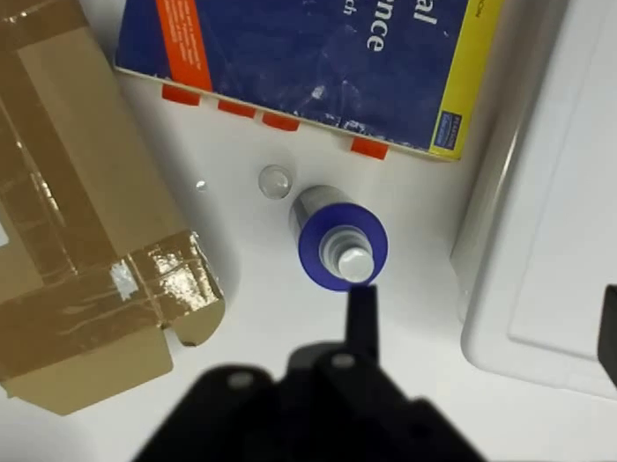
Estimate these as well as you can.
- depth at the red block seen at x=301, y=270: No red block visible
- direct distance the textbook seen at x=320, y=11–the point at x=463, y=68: 105 millimeters
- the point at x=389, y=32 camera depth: 431 millimeters
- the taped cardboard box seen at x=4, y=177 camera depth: 415 millimeters
